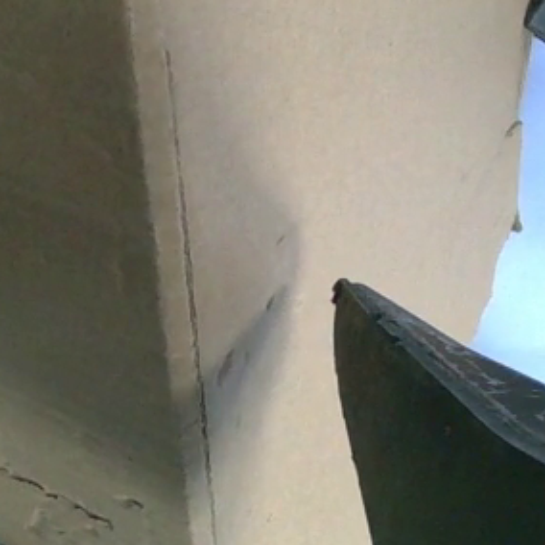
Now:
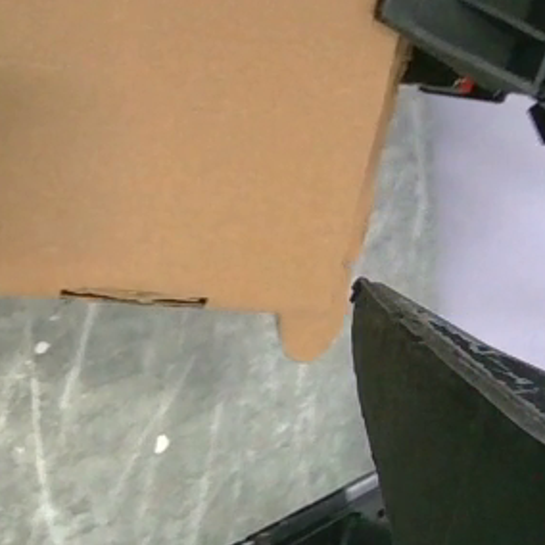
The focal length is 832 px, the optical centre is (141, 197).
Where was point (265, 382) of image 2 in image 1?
hidden
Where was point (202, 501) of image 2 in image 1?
hidden
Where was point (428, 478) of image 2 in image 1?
on the gripper
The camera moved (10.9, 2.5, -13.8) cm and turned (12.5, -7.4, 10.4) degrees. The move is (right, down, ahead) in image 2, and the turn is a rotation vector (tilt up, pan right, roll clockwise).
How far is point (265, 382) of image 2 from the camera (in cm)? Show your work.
Same point in image 1: hidden, so can't triangulate
Depth ≈ 53.6 cm
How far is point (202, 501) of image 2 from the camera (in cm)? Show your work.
Same point in image 1: hidden, so can't triangulate
Depth ≈ 47.5 cm
